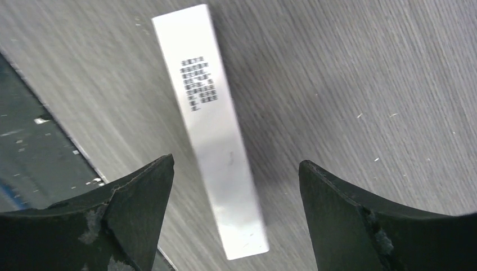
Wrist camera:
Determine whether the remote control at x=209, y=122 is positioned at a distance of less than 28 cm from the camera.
Yes.
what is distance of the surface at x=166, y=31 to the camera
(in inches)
4.9 in.
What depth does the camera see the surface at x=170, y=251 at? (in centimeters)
18.7 cm.
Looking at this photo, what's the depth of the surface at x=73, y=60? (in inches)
5.9 in.
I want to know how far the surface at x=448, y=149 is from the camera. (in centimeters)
16.8 cm.
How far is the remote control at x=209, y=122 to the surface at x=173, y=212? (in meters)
0.081 m.
